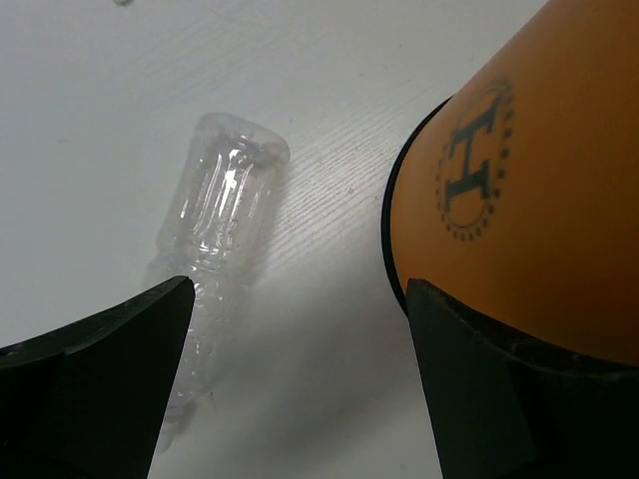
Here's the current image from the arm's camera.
distance from the surface at (430, 144) to the surface at (202, 117)?
Around 16.7 cm.
Which object lies further away from the lens, the surface at (202, 117) or the surface at (430, 144)?
The surface at (202, 117) is further away.
Give me the depth of the surface at (119, 239).
Somewhere near 28.1 cm.
how far away is the surface at (577, 462) from the camera in this shot
The camera is 6.0 cm from the surface at (577, 462).
Estimate how far from the lens the surface at (348, 115) is.
The camera is 29.0 cm from the surface at (348, 115).
How far is the surface at (580, 380) from where the picture was taken?
5.4 cm.
What is the direct line distance between the surface at (580, 380) and the surface at (119, 239)?
28.8 cm or so.
